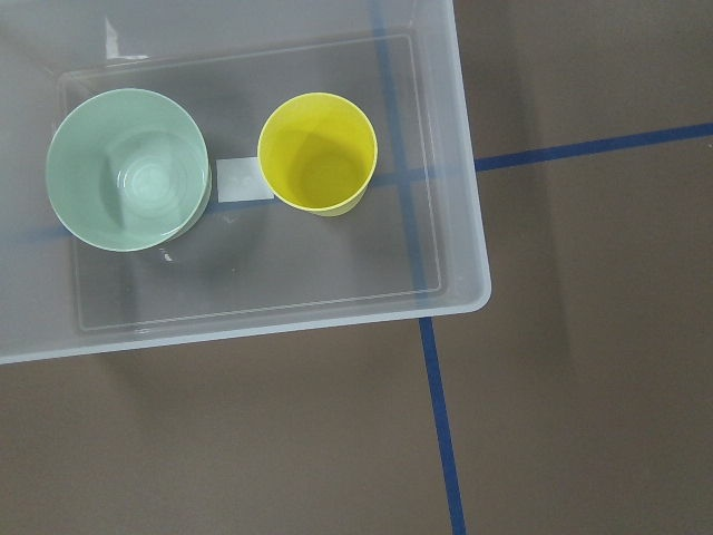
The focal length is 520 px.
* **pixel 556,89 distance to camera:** 41.3 cm
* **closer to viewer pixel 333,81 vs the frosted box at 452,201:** the frosted box at 452,201
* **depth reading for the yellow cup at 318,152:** 41.1 cm
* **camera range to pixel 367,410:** 40.1 cm
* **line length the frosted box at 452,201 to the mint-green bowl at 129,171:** 26.2 cm
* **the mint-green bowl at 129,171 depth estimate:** 42.2 cm
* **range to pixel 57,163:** 38.3 cm
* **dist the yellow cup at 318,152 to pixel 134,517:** 32.0 cm
